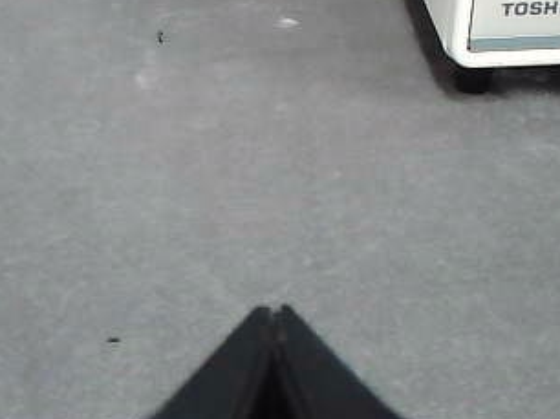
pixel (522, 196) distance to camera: 0.35 metres.
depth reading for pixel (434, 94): 0.42 metres.
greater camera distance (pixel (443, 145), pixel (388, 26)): Pixel (388, 26).
